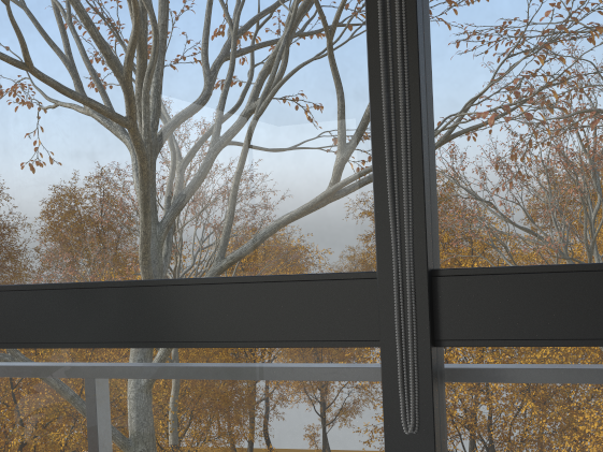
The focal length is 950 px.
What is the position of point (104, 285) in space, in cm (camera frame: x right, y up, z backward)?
(-27, -8, -131)

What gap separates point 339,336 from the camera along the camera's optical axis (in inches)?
46.9

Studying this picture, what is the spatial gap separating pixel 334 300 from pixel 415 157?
203 mm

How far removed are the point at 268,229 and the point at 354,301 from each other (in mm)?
12069

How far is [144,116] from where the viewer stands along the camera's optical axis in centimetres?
1356

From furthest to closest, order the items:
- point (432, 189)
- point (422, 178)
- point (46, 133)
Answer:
point (432, 189) → point (46, 133) → point (422, 178)

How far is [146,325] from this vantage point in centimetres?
128

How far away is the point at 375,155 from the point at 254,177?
207 centimetres

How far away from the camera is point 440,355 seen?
175 inches

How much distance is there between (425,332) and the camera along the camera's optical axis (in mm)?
1135

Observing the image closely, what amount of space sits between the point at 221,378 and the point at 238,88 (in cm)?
209

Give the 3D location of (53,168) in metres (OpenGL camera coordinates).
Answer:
(-0.89, 0.21, -3.38)

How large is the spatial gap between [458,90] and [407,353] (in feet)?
6.65

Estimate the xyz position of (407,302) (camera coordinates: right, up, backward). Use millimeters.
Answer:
(125, -90, -1134)

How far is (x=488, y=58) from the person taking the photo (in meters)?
3.04

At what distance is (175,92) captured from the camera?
3.36m

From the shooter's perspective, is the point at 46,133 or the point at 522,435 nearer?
the point at 46,133

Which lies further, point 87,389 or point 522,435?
point 522,435

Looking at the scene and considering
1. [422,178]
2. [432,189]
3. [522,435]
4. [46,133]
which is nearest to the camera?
[422,178]

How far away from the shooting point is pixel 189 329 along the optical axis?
1.26 meters

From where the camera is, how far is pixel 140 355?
13.3 meters

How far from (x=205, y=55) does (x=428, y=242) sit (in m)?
14.6

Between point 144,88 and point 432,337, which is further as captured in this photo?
point 144,88
